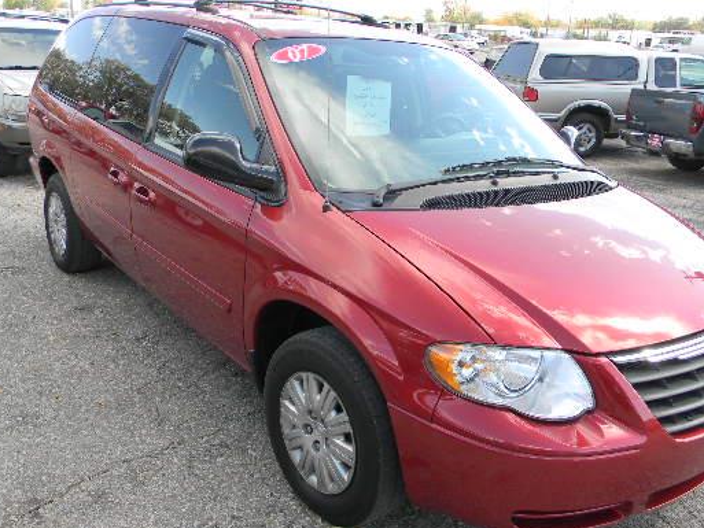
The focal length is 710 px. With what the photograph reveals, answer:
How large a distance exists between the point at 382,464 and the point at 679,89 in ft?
35.5

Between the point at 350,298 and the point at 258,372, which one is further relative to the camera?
the point at 258,372

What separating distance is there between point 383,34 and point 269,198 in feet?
4.55

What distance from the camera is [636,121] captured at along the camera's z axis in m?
10.4

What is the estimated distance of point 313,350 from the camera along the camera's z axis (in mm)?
2557

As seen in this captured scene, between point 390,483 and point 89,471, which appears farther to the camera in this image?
point 89,471

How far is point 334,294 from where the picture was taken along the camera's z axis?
8.13 feet

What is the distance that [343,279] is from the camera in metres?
2.46

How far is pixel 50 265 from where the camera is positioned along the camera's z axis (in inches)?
217

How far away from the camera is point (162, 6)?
423 centimetres

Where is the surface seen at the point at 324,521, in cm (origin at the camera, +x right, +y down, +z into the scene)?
(-10, 98, 274)

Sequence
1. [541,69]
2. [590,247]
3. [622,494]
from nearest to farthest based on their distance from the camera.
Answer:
[622,494] < [590,247] < [541,69]

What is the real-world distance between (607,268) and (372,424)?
989 millimetres

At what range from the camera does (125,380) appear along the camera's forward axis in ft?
12.5

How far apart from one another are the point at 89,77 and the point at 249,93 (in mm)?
1931

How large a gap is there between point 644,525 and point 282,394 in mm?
1502

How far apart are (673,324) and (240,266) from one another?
1.65m

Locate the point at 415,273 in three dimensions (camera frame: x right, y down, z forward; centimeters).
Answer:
(21, 3, 233)

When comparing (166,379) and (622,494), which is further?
(166,379)

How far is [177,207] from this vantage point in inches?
132

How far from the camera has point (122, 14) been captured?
4438mm

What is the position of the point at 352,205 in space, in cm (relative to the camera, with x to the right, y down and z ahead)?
(0, -22, 268)

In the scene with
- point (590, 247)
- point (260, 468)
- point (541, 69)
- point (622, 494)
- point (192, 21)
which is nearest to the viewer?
point (622, 494)
